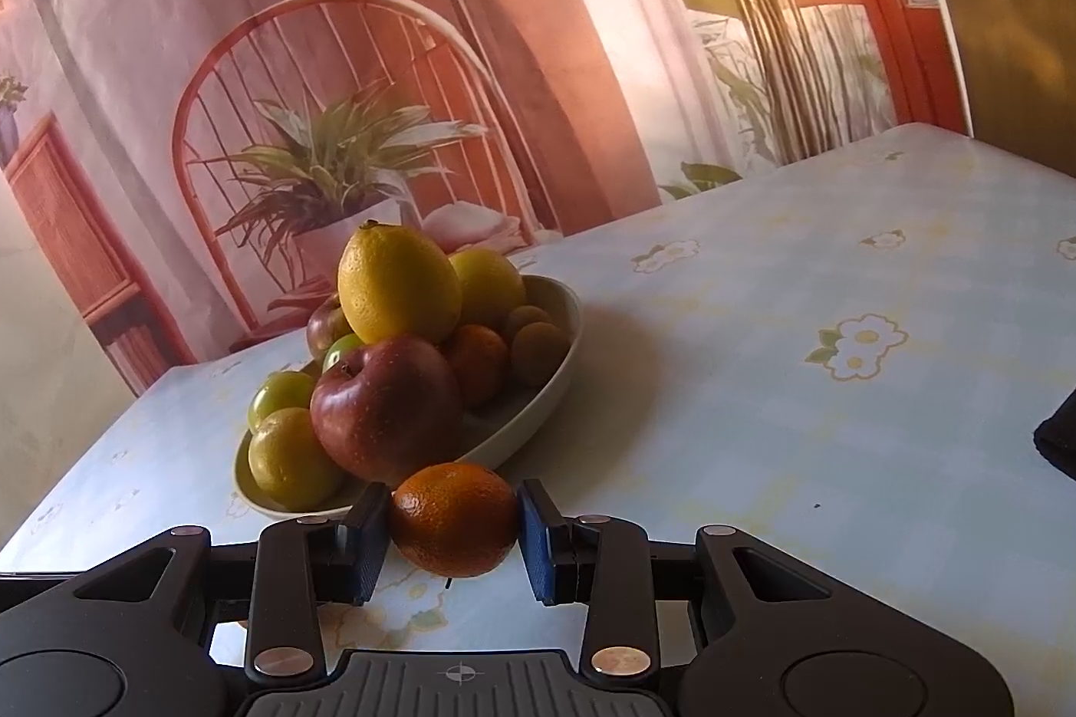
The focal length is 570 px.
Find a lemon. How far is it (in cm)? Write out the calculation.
Pixel: (396, 282)
Edges: (338, 282), (459, 282)
Apparent span = 459 − 338 = 121 px
Real span ≈ 5.4 cm
Distance = focal length × real span ÷ apparent span = 570 × 5.4 ÷ 121 = 25.4 cm
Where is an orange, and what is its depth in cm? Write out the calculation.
Pixel: (452, 514)
Edges: (453, 462), (453, 577)
Apparent span = 577 − 462 = 115 px
Real span ≈ 2.6 cm
Distance = focal length × real span ÷ apparent span = 570 × 2.6 ÷ 115 = 12.9 cm
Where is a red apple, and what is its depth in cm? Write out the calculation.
Pixel: (388, 406)
Edges: (320, 443), (455, 380)
Apparent span = √((455 − 320)² + (443 − 380)²) = 149 px
Real span ≈ 5.9 cm
Distance = focal length × real span ÷ apparent span = 570 × 5.9 ÷ 149 = 22.6 cm
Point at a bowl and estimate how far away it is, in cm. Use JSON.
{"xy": [499, 441], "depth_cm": 20.4}
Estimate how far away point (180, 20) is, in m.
0.507
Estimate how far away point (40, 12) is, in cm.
51.1
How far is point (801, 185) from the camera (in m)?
0.335
